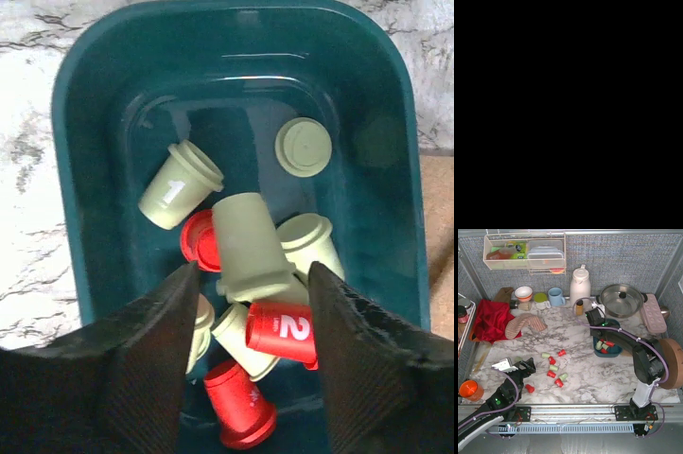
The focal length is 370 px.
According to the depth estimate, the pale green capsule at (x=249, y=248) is 5.8 inches from the camera.
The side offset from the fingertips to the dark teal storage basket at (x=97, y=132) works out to 3.0 inches left.
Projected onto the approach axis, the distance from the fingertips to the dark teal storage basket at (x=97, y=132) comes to 3.0 inches.
